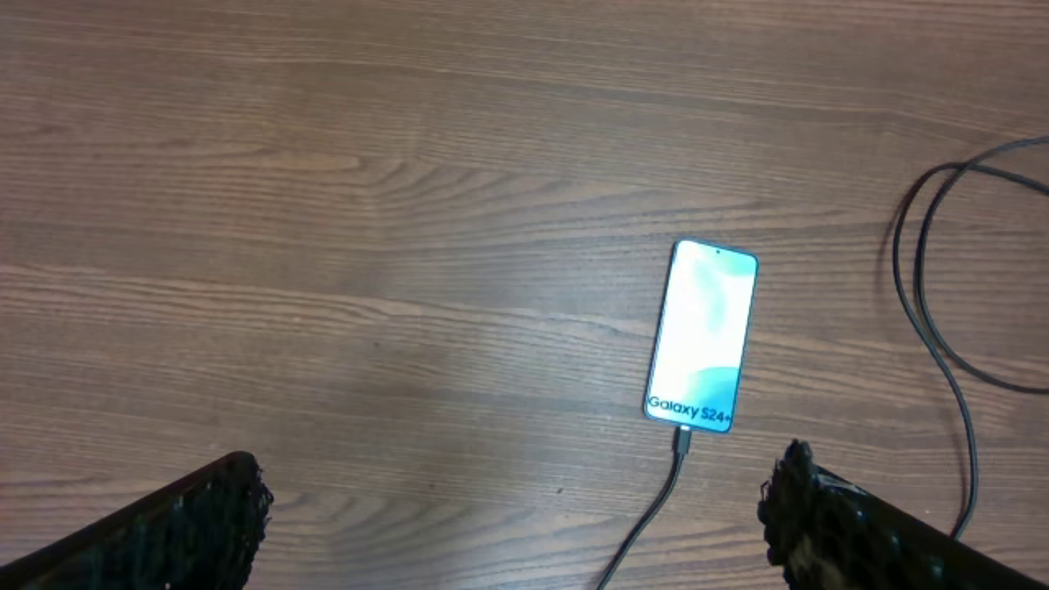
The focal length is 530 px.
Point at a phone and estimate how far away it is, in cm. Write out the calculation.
Pixel: (708, 297)
Edge pixels: (686, 425), (719, 246)
Span in pixels = √((719 − 686)² + (425 − 246)²) = 182 px
True span ≈ 15.6 cm
Depth = focal length × true span ÷ span in pixels = 530 × 15.6 ÷ 182 = 45.4 cm
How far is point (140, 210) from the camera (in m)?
0.447
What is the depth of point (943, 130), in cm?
50.5
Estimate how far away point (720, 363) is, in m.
0.451
